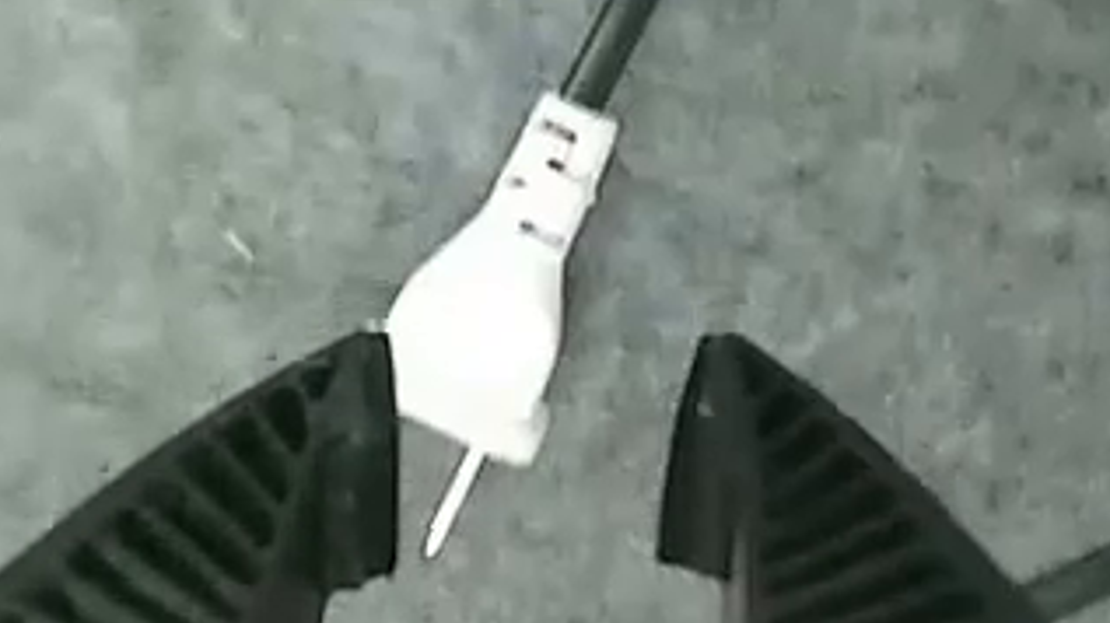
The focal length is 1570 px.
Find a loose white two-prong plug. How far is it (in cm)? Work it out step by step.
Position in the image: (495, 306)
Opposite edges: (393, 302), (560, 342)
Apparent span = √((560 - 393)² + (342 - 302)²) = 172 px
Real span ≈ 2.0 cm
Distance from the camera = focal length · real span / apparent span = 1570 · 2.0 / 172 = 18.3 cm
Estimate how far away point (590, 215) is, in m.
0.186
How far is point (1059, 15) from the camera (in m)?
0.183
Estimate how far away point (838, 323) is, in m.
0.189
